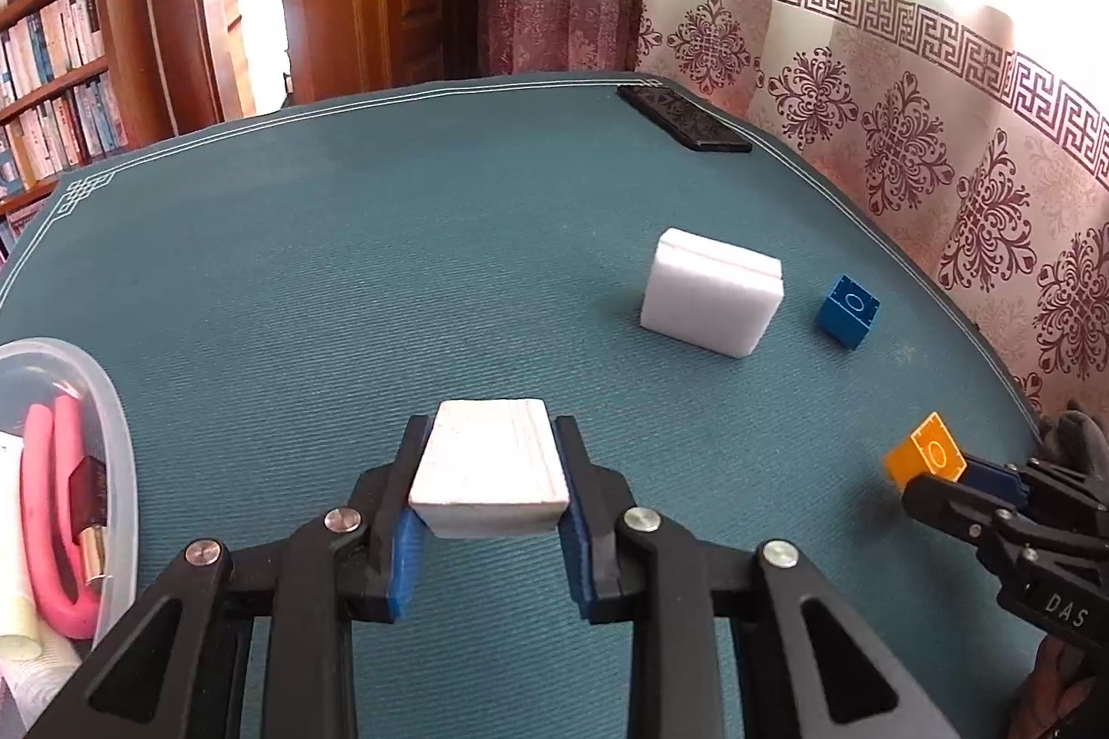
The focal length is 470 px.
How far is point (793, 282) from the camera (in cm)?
24.7
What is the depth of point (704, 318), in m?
0.197
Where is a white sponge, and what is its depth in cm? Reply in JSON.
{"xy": [714, 296], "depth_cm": 18.7}
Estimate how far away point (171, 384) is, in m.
0.186
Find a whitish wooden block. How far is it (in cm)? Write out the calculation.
Location: (488, 476)
Edges: (418, 470), (561, 467)
Size in pixels = sqrt((561 - 418)^2 + (470 - 467)^2) = 143 px
True size ≈ 3.0 cm
Distance from the camera = focal length * true size / size in pixels = 470 * 3.0 / 143 = 9.9 cm
